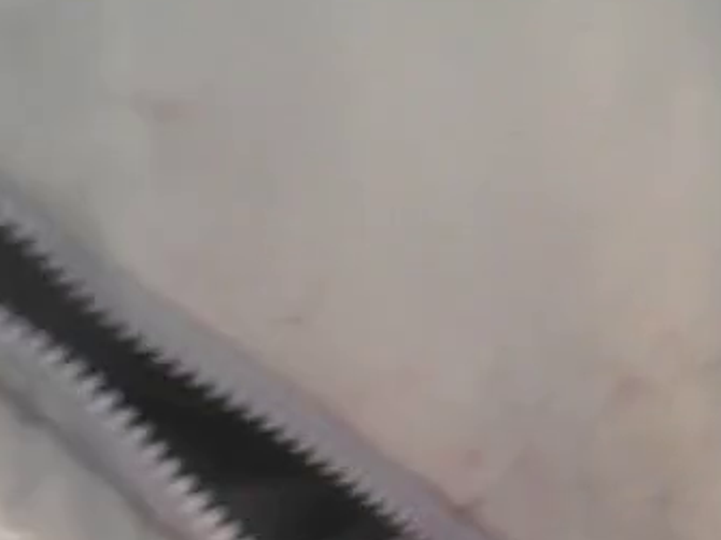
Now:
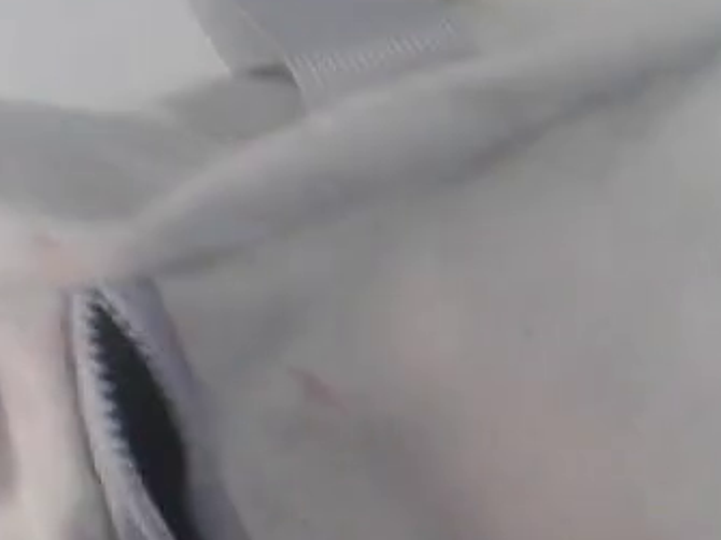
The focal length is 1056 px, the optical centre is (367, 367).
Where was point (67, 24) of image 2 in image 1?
out of view
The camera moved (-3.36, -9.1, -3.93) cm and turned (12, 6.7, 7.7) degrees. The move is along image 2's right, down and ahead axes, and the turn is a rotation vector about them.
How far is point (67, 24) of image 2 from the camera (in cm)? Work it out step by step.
Same point in image 1: out of view, so can't triangulate
Depth ≈ 33.4 cm
